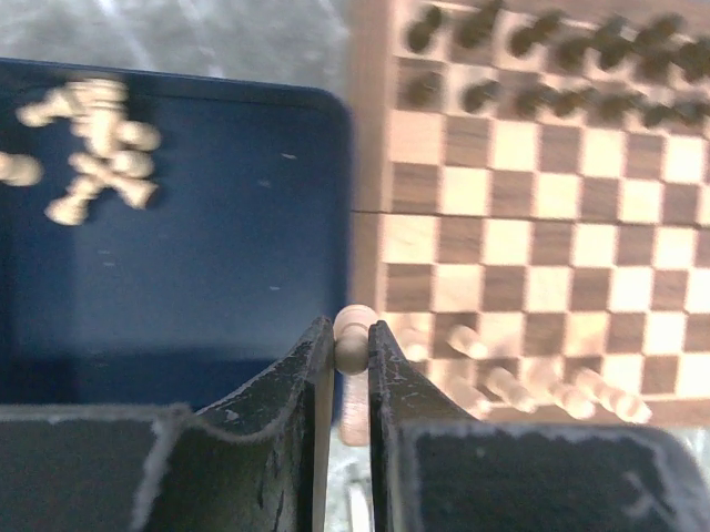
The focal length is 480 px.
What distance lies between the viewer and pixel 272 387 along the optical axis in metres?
0.090

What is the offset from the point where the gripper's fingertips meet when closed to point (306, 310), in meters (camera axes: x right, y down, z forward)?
(-0.030, 0.010, 0.152)

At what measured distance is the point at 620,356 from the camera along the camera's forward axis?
316mm

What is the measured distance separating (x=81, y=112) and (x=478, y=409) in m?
0.287

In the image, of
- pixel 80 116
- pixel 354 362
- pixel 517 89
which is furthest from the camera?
pixel 517 89

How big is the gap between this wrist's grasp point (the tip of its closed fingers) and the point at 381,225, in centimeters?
13.8

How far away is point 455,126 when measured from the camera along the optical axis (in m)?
0.280

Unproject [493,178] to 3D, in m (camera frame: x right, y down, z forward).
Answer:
(0.084, -0.053, 0.287)

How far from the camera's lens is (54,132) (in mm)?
268

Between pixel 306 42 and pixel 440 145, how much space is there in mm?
101

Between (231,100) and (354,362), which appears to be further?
(231,100)

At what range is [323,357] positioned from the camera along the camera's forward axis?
0.356 ft

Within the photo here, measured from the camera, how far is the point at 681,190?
0.308m

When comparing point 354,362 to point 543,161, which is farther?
point 543,161

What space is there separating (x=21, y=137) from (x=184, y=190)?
87 millimetres

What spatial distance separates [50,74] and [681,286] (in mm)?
394

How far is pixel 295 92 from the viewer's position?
0.241 meters

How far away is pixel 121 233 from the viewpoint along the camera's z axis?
0.281 meters

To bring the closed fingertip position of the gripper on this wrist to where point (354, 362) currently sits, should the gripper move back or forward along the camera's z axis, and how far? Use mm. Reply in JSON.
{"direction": "back", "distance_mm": 23}

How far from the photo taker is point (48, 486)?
0.032 meters

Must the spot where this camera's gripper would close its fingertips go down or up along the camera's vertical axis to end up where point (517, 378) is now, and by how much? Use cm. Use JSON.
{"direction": "down", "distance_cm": 5.5}

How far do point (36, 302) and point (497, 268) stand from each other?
0.888ft

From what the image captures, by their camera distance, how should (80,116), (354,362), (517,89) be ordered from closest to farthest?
(354,362) < (80,116) < (517,89)

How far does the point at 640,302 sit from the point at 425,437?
0.337m

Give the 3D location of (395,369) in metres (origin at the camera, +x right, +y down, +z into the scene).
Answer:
(0.008, 0.021, 0.098)

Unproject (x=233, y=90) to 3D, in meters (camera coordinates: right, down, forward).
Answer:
(-0.062, -0.089, 0.246)
